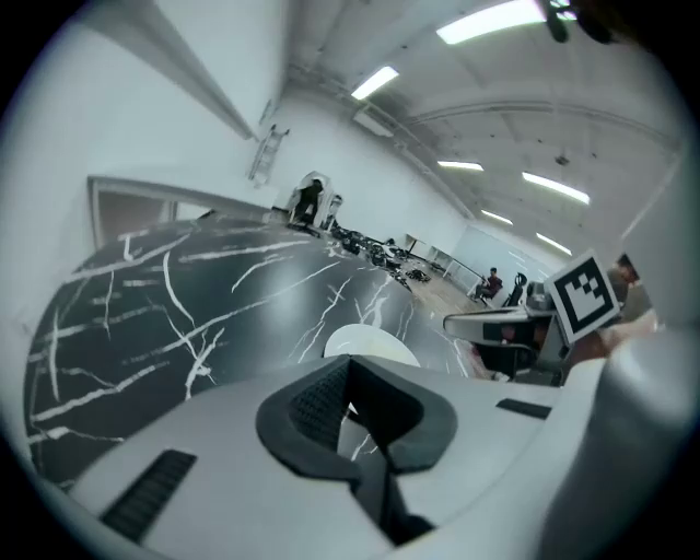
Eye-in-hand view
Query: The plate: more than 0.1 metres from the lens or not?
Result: yes
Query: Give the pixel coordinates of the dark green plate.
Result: no dark green plate in view
